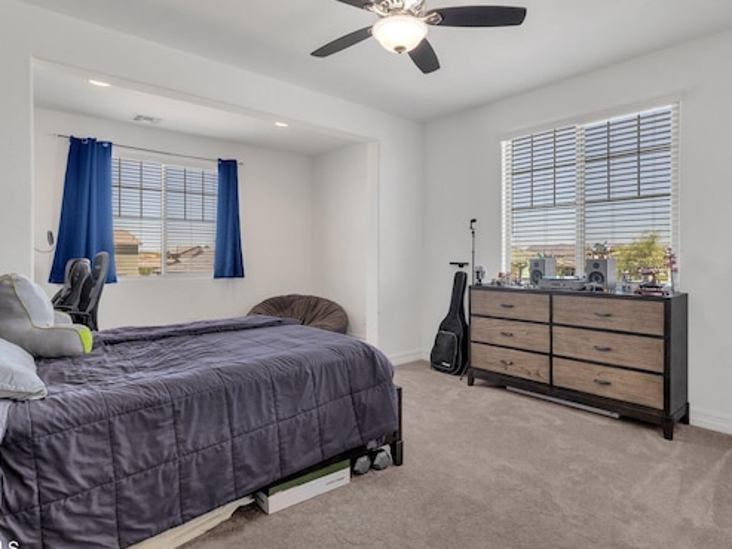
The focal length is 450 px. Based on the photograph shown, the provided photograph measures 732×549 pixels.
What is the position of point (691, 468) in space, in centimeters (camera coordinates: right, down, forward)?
(176, 104, 238)

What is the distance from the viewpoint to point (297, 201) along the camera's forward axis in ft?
20.2

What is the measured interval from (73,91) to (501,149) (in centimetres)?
378

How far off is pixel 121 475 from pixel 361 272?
411 centimetres

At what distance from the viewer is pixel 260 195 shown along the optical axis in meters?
5.81

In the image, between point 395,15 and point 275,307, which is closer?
point 395,15

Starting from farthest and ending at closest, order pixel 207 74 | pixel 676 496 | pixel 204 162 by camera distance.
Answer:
pixel 204 162, pixel 207 74, pixel 676 496

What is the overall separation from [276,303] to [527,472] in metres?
3.98

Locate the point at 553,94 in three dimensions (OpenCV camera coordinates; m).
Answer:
(1.62, -1.56, 3.75)

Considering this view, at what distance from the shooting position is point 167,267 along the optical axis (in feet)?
17.2

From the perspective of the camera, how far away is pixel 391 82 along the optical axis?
3711mm

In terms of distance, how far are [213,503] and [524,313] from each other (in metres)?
2.59

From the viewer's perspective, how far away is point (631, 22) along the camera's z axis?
2696 mm

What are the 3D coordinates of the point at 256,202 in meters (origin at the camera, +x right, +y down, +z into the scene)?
(-1.39, -0.93, 5.78)

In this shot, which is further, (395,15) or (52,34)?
(52,34)

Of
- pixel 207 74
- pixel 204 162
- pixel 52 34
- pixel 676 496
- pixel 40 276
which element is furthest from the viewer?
pixel 204 162

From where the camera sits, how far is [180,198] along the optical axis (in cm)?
531

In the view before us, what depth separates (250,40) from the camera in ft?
9.98

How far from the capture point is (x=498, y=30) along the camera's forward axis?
2.81m

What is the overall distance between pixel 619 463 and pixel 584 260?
5.67 feet

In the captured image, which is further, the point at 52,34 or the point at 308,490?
the point at 52,34

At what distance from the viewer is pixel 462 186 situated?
4.53m

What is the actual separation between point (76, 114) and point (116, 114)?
0.37 meters
